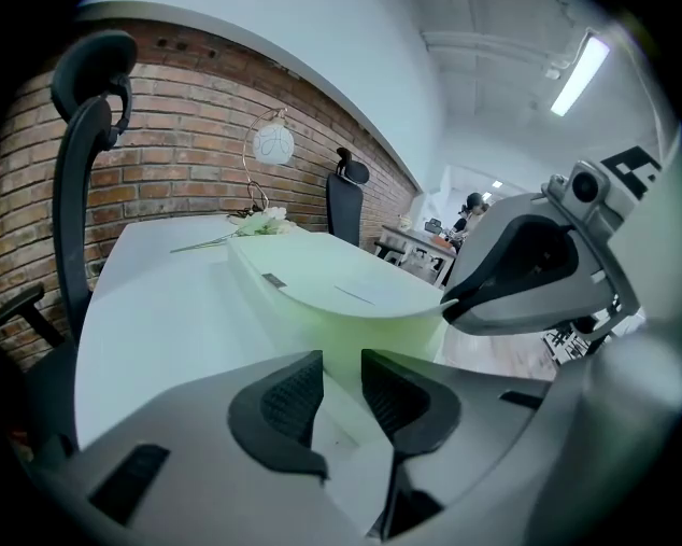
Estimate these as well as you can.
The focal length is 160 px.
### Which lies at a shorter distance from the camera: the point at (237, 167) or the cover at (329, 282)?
The cover at (329, 282)

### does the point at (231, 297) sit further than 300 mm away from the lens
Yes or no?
No

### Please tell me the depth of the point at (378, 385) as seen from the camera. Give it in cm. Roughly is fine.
8 cm

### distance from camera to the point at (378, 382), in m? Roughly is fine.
0.08 m

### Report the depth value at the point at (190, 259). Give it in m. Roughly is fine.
0.25 m

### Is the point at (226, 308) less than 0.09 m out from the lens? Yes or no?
No

